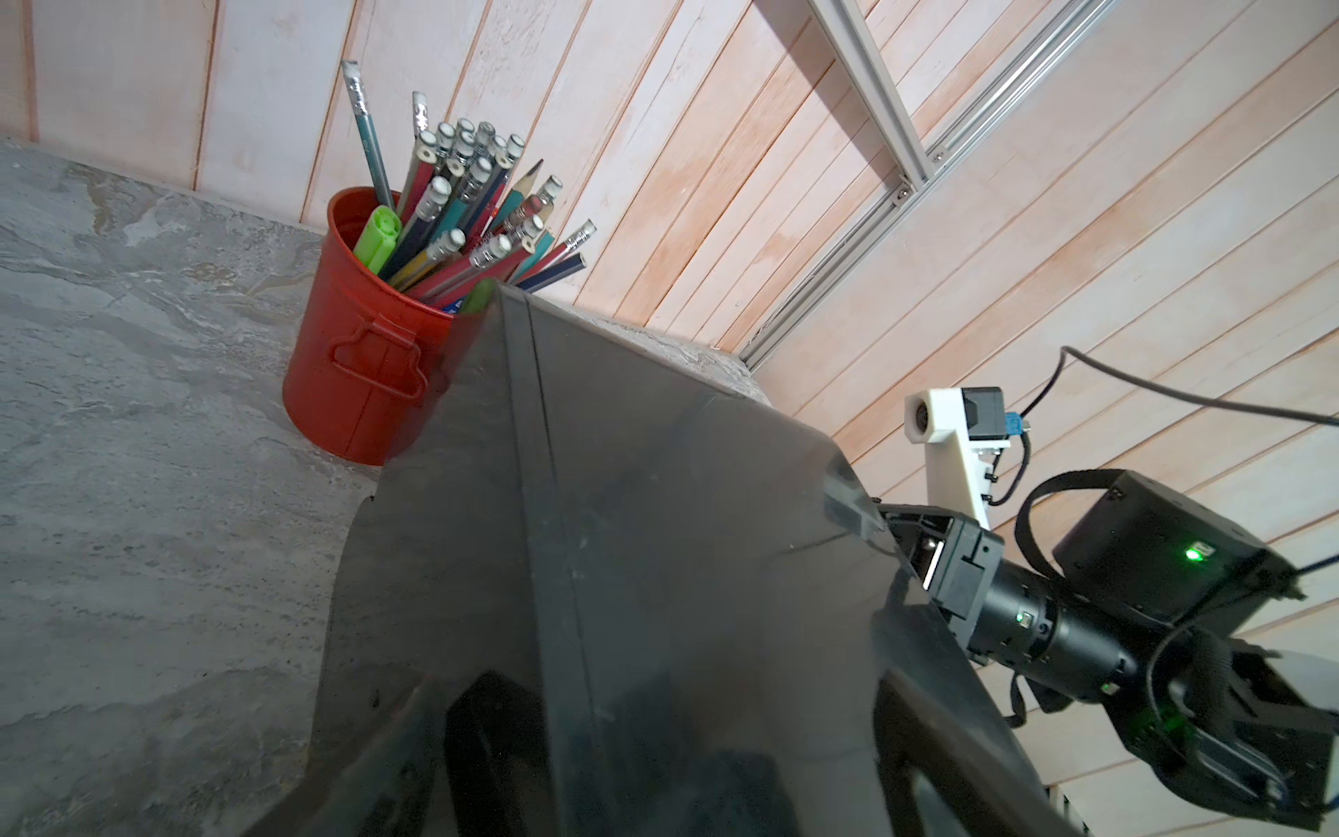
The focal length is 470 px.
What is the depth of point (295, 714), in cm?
19.3
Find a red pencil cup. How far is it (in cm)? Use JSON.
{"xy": [379, 350], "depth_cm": 22.7}
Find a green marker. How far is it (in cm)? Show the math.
Location: (374, 248)
Edge pixels: (365, 266), (393, 210)
Size in pixels = sqrt((393 - 365)^2 + (266 - 210)^2) = 63 px
True size: about 2.6 cm
Distance from the camera = focal length * true size / size in pixels = 470 * 2.6 / 63 = 19.4 cm
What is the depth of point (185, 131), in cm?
31.2
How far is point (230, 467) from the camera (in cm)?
23.3
